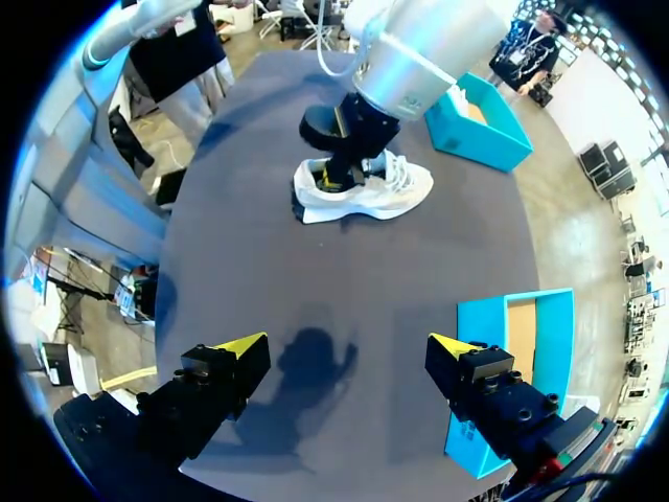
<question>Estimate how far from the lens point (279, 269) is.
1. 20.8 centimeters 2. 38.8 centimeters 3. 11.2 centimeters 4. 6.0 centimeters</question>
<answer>2.</answer>
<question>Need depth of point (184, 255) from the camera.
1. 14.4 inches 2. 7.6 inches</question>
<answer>1.</answer>
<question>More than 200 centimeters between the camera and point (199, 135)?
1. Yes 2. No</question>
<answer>2.</answer>
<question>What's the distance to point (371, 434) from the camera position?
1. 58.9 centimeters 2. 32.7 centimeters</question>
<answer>2.</answer>
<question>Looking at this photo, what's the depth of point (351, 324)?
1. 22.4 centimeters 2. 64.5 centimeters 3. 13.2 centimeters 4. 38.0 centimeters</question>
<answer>4.</answer>
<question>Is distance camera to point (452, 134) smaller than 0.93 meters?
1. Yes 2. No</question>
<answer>1.</answer>
